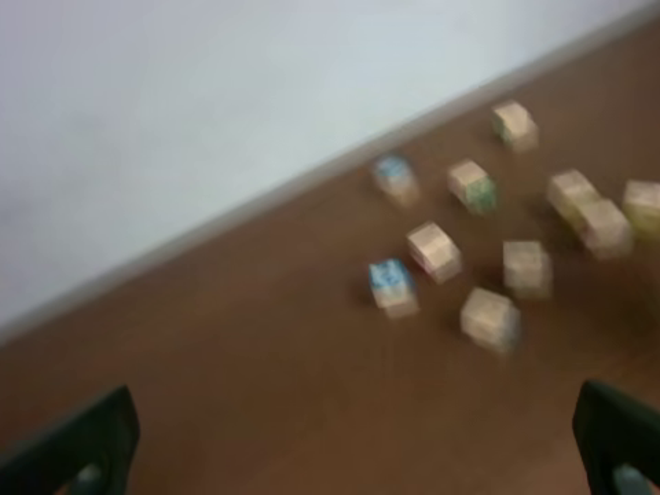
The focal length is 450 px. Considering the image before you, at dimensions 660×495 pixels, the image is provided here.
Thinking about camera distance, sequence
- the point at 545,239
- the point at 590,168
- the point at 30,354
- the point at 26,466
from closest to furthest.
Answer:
the point at 26,466 → the point at 545,239 → the point at 590,168 → the point at 30,354

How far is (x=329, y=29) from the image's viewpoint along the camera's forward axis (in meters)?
0.502

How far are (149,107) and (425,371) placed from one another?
383 mm

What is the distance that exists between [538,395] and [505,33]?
1.631ft

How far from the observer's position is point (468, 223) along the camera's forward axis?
0.464 metres

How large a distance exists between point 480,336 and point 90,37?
441 mm

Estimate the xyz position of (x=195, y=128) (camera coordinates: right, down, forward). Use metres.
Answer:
(-0.149, -0.133, 0.510)

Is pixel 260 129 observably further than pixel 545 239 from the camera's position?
Yes

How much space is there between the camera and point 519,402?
32.9 centimetres

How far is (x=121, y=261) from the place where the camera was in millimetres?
570

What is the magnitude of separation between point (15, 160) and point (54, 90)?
83 mm

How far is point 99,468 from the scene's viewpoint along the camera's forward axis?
8.5cm

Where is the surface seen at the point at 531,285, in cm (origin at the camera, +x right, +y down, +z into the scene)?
(18.0, 3.4, 38.8)

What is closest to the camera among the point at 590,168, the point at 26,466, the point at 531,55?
the point at 26,466

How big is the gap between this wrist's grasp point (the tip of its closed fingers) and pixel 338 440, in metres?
0.280

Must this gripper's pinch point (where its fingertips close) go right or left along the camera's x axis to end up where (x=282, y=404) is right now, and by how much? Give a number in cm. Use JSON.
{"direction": "left", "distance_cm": 4.5}

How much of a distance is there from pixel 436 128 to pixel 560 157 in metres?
0.166

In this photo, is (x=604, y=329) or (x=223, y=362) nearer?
(x=604, y=329)

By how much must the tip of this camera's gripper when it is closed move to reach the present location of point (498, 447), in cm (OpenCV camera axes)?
(11.6, 11.0, 21.7)

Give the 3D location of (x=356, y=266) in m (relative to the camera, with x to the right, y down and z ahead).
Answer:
(0.029, 0.019, 0.466)

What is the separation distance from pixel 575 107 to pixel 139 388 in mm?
594

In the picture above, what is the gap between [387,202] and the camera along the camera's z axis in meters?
0.520

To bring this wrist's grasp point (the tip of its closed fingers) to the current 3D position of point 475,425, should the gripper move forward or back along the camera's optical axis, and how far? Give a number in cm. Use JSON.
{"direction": "forward", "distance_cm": 23.2}

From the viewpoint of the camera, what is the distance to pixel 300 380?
395 millimetres

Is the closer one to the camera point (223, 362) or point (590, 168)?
point (223, 362)

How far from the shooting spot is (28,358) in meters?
0.510

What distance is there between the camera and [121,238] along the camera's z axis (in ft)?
1.810
